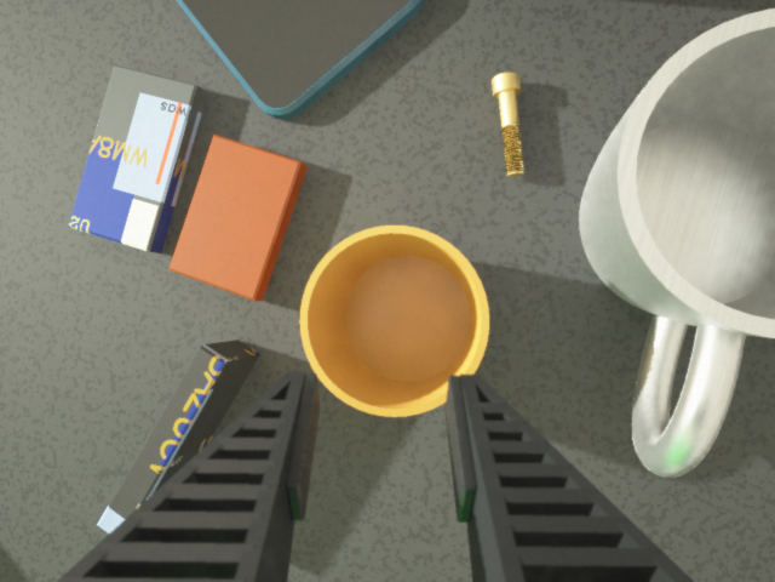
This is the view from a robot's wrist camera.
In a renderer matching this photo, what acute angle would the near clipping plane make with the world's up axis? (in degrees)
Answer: 81
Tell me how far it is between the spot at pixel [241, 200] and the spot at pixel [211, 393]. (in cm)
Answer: 6.8
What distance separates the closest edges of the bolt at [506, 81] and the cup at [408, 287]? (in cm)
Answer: 3.5
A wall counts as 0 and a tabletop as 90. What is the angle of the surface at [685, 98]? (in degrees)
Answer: 4
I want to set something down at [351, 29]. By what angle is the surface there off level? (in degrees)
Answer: 0
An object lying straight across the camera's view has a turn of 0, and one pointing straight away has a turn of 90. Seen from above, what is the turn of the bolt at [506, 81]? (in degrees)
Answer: 84
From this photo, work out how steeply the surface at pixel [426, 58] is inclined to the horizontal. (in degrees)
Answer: 0
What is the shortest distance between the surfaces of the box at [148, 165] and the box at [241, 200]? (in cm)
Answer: 0.9
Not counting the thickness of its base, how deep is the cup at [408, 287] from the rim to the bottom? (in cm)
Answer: 3.7
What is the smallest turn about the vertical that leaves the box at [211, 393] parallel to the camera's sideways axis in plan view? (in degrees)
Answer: 59
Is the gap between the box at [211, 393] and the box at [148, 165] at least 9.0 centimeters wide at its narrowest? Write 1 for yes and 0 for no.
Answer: 0
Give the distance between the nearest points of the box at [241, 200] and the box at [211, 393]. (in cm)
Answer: 1.6
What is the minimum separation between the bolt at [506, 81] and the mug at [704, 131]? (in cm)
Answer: 2.0
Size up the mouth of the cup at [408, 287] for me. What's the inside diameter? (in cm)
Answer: 4.9
